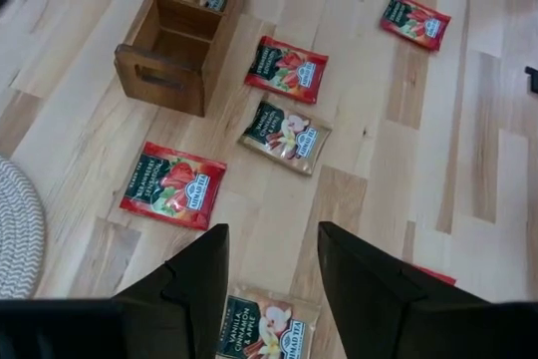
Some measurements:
1. How far forward is the pale sachet seen at x=269, y=330, measured from the fingertips along where the gripper points? (Unit: cm)
10.3 centimeters
